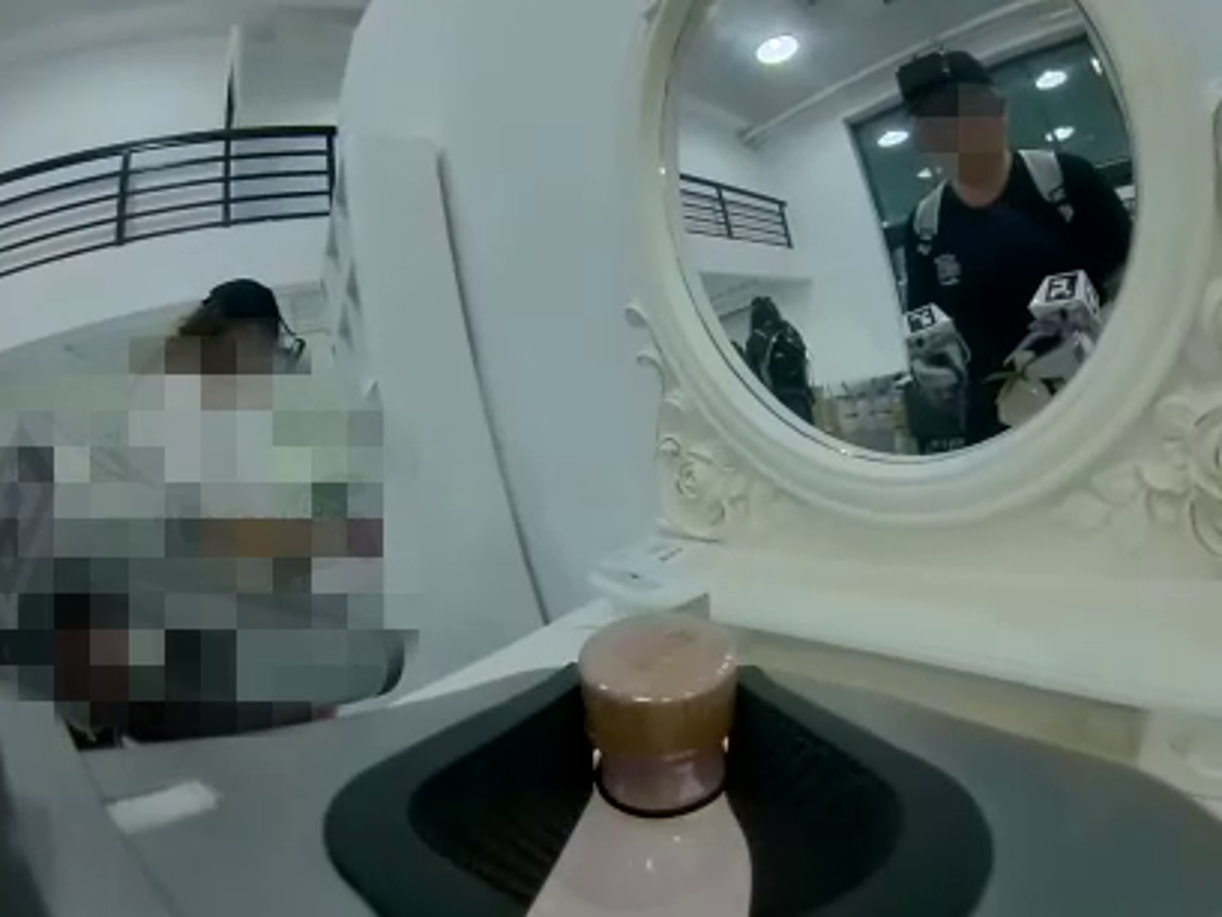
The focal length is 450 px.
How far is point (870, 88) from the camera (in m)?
0.323
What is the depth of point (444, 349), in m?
1.033
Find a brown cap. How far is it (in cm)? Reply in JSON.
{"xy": [660, 705], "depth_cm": 7.9}
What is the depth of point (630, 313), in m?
0.554
